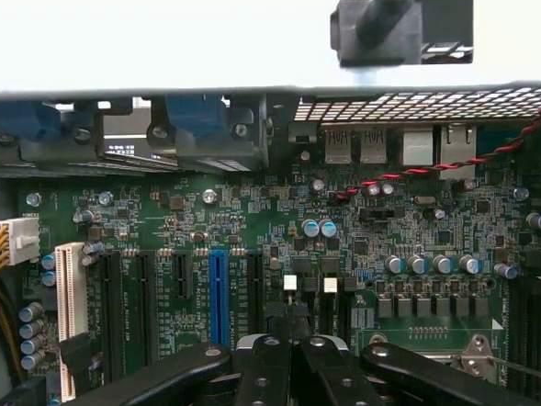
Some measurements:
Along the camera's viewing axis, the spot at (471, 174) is 17cm out.
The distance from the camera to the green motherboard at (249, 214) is 20cm.
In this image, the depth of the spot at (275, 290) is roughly 20cm.
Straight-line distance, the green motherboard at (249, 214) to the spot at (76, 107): 12cm.
